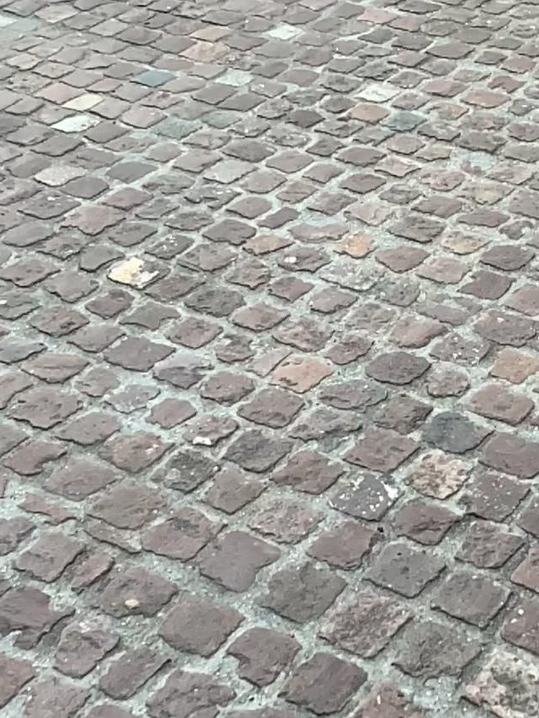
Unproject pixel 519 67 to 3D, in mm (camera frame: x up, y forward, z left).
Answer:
(754, 3482, -645)

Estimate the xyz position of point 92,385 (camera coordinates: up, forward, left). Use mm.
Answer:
(-47, 2423, 308)

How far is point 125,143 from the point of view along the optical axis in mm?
3262

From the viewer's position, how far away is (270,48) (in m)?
3.72

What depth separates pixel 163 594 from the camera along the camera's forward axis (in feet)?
6.42

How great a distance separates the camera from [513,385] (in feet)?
7.61

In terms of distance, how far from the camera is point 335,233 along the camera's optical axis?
9.22ft

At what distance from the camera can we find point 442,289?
2594 mm

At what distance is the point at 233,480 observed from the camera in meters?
2.16

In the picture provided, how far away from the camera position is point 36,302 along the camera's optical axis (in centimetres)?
267

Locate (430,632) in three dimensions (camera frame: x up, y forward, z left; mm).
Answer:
(-378, 1838, -220)

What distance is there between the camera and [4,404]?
2.39 metres
